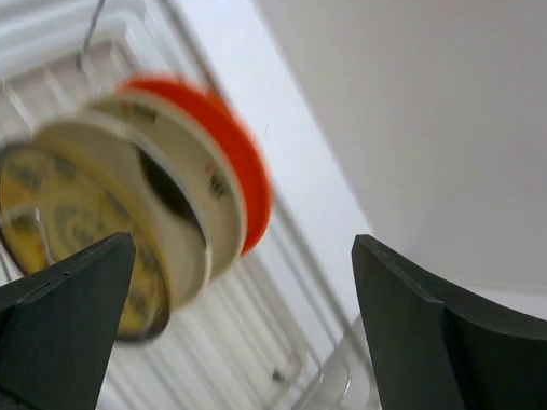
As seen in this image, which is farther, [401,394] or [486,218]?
[486,218]

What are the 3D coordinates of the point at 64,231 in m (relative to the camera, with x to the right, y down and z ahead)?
(-0.137, 0.017, 0.272)

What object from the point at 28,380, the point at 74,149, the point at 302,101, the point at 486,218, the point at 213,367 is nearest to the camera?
the point at 28,380

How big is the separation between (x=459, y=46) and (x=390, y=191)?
8.17 inches

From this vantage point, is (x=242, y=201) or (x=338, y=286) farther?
(x=338, y=286)

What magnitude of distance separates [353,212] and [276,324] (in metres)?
0.201

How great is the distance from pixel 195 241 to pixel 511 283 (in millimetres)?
433

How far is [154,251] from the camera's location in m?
0.242

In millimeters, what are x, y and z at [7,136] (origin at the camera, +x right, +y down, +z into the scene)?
(-201, -52, 308)

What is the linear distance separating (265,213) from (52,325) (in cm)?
19.1

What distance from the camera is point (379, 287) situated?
0.390 ft

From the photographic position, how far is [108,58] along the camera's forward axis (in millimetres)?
358

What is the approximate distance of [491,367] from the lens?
0.063 meters

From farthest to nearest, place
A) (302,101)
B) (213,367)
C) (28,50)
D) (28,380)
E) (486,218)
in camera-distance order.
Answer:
(302,101) > (486,218) > (213,367) > (28,50) > (28,380)

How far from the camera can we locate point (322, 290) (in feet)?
1.719

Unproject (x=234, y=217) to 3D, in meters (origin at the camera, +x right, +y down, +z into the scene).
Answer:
(-0.024, 0.007, 0.259)

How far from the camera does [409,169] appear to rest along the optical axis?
1.689 feet

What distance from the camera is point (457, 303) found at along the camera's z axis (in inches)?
3.41

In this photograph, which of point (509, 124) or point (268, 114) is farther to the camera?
point (268, 114)

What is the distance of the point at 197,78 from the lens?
1.452ft

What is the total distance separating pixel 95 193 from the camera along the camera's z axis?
23.6 centimetres

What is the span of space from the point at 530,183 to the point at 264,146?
0.279 metres

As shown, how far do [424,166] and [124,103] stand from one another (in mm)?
362
